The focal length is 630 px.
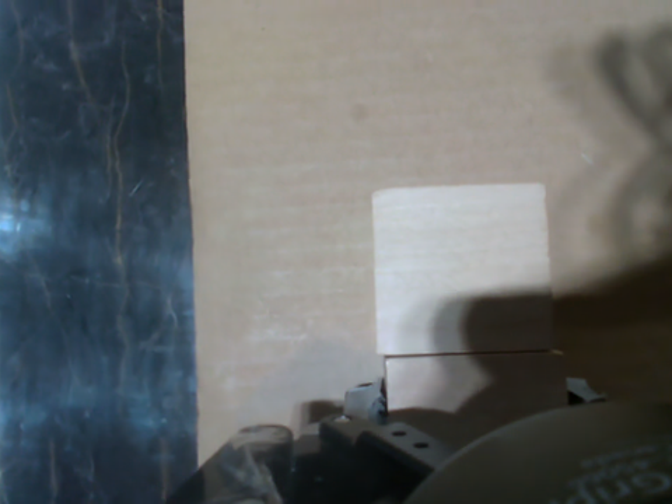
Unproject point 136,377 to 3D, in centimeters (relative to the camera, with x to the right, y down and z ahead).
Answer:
(-7.5, 4.7, 24.0)

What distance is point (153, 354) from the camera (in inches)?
9.47

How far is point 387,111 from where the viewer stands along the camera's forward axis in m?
0.236

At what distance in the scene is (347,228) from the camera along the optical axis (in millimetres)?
231

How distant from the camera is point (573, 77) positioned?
0.758ft

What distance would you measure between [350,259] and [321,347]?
33 mm

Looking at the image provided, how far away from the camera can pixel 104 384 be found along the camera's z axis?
0.791 ft

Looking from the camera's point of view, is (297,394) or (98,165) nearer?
(297,394)

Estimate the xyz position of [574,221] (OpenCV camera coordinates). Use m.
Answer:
(0.085, -0.011, 0.225)

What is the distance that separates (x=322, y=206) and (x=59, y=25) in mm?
130

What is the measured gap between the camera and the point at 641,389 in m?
0.218

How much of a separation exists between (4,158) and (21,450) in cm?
11.2

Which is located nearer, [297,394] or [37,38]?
[297,394]

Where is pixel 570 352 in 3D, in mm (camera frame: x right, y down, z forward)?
(83, 35, 222)

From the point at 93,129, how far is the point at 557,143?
17.7 cm

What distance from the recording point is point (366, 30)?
24.1 cm

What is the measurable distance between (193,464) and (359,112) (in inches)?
5.68

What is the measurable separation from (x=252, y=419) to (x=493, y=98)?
14.5 cm

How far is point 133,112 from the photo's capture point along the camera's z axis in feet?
0.820

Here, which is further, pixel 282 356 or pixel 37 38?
pixel 37 38

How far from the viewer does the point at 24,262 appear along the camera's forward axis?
24.9cm
